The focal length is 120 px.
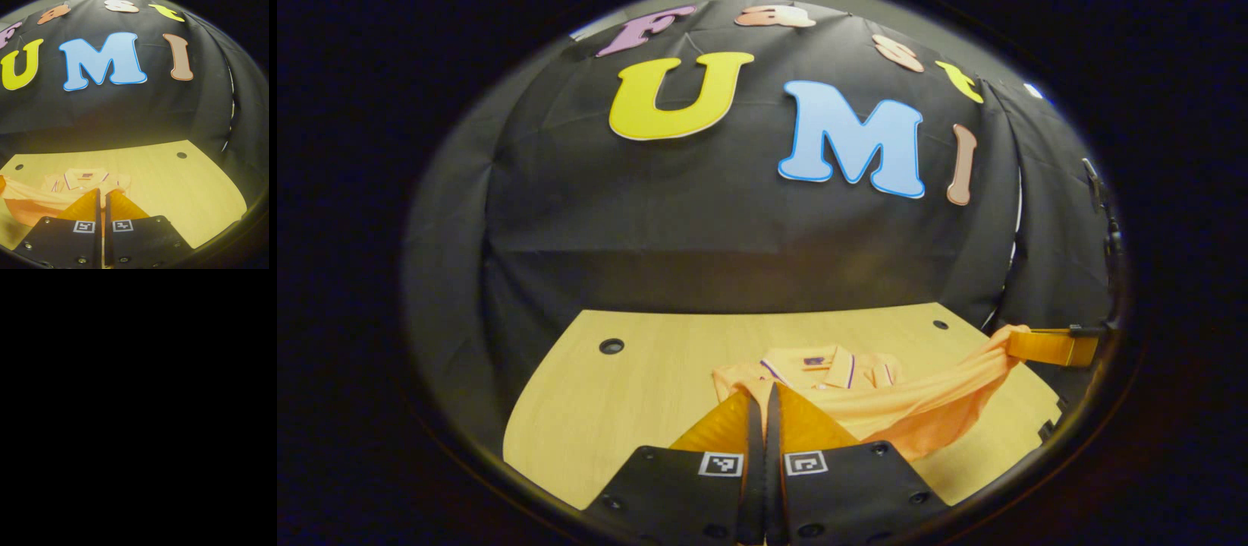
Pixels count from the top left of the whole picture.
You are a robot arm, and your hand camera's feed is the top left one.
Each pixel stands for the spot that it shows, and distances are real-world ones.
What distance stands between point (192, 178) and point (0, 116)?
3.263 feet

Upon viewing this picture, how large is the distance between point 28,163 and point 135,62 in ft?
2.434

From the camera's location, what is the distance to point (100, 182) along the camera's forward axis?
1.223 ft

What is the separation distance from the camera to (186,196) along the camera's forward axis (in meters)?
0.335

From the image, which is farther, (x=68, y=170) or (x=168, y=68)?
(x=168, y=68)

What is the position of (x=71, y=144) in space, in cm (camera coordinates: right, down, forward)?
(-30.4, 5.5, 52.3)

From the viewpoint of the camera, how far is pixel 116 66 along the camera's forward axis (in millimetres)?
408

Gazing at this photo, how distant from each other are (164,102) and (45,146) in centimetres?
65.2

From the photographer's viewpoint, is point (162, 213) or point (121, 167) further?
point (121, 167)

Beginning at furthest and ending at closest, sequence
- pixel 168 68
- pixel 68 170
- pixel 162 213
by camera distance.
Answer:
1. pixel 168 68
2. pixel 68 170
3. pixel 162 213

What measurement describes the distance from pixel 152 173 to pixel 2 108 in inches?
32.55

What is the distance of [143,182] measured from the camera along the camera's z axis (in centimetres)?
40.3

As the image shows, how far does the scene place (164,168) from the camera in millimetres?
475

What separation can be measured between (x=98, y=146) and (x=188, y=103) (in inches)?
21.29

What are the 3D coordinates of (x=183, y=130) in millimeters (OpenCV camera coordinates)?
(289, -29, 659)

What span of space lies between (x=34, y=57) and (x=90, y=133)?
20.25 inches

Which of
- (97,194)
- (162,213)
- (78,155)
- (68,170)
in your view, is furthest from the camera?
(78,155)

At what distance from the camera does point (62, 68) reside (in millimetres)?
358

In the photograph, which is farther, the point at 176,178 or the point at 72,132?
the point at 72,132

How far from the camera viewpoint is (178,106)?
1.870 ft

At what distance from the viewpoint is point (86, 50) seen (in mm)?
345

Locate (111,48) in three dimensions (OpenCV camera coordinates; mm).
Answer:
(-58, -397, 366)

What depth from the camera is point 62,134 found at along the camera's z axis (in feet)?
1.598
